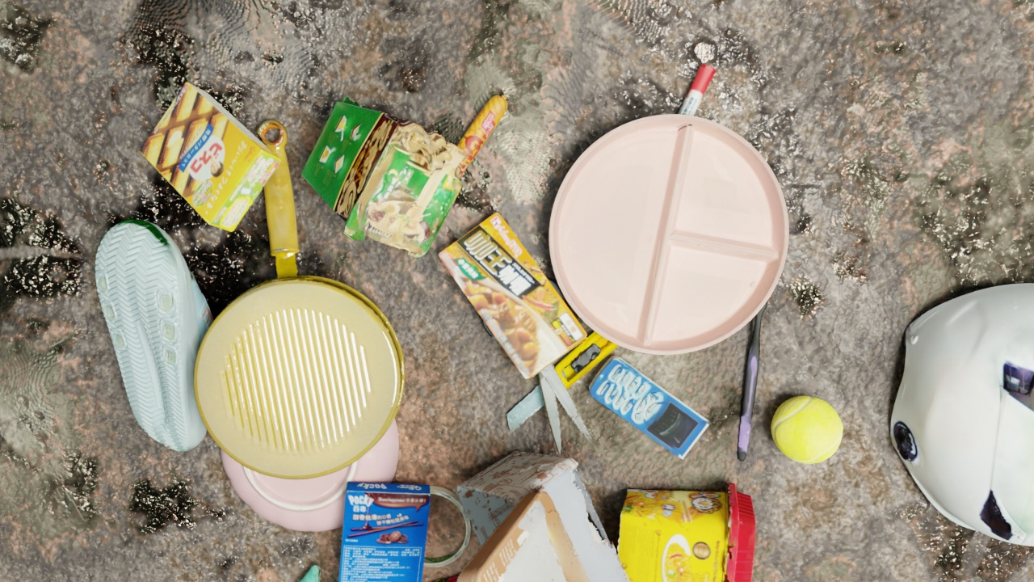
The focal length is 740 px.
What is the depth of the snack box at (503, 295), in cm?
73.4
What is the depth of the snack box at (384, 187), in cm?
69.9
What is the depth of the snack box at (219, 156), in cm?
72.0
